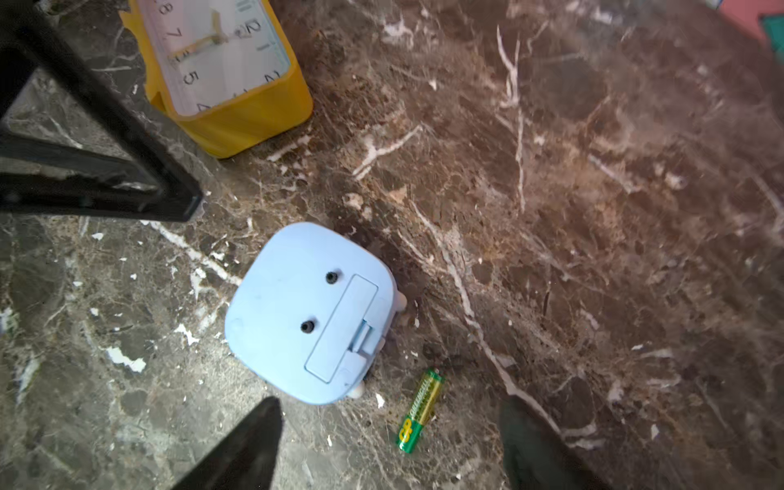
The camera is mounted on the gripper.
Query: Where should a highlight box go to cover the yellow clock, right or left?
Result: left
Query: To move the yellow clock onto the spot of the battery at x=431, y=383 by the shortest path, which way does it go in the image, left or right?
Result: right
Query: Compared with the yellow clock, does the battery at x=431, y=383 have more room between it and the photo's bottom edge?
Result: no
Query: If the picture were mirrored top-to-bottom, would the battery at x=431, y=383 then sit nearer the top edge than the yellow clock?
Result: yes
